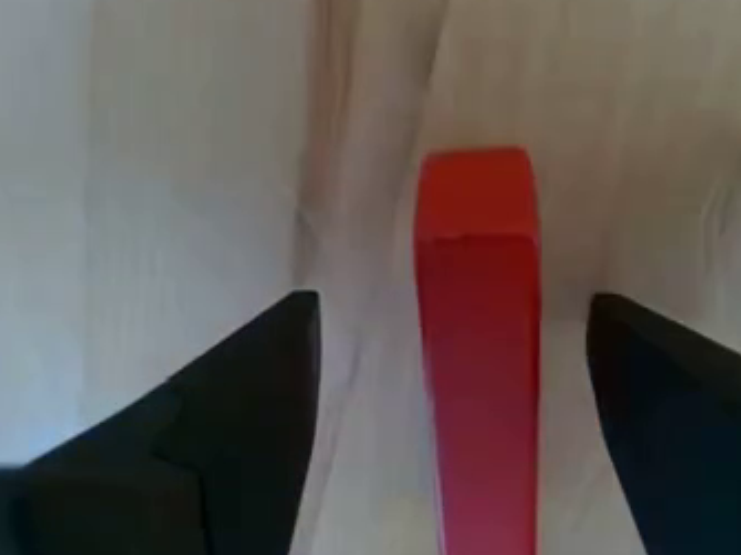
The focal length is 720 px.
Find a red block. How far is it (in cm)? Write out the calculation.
Position in the image: (476, 377)
Opposite edges: (428, 387), (539, 383)
Size in pixels = sqrt((539 - 428)^2 + (387 - 383)^2) = 111 px
Physical size: about 1.4 cm
Depth = focal length * physical size / size in pixels = 720 * 1.4 / 111 = 9.1 cm
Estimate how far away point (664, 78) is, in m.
0.096
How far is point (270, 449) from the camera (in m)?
0.090
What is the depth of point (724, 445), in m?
0.071
